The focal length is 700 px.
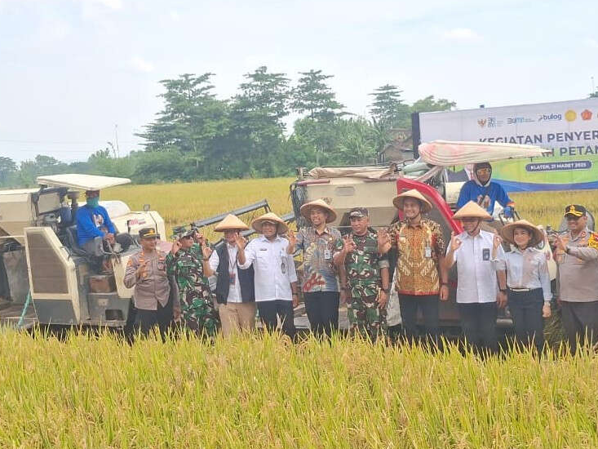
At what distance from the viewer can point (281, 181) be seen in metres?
38.0

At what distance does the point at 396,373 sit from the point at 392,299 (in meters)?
2.04

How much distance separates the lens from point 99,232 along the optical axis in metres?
8.53

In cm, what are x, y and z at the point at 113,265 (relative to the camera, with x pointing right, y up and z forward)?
(-207, -46, 799)

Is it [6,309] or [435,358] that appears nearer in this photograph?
[435,358]

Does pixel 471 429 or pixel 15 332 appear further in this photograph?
pixel 15 332

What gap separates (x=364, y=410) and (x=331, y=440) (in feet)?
1.38

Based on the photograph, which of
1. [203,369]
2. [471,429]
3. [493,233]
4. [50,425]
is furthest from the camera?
[493,233]

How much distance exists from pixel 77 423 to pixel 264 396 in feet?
3.49

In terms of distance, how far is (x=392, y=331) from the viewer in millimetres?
6564

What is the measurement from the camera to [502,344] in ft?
21.0

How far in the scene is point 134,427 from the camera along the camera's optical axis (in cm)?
385

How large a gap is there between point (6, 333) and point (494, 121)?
556 inches

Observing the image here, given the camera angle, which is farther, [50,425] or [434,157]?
[434,157]

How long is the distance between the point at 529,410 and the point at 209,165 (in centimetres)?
5839

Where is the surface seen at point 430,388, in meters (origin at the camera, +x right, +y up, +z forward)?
(0.72, -0.90, 3.84)

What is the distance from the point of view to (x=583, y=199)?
58.0ft

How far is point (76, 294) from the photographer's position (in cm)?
801

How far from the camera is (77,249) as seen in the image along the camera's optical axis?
28.1 feet

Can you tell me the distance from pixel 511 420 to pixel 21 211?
267 inches

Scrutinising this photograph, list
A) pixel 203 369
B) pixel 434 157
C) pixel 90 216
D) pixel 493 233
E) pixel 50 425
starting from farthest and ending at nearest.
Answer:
1. pixel 90 216
2. pixel 434 157
3. pixel 493 233
4. pixel 203 369
5. pixel 50 425

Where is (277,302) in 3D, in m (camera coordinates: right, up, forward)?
(-0.20, -0.74, 6.70)

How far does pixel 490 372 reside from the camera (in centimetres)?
412
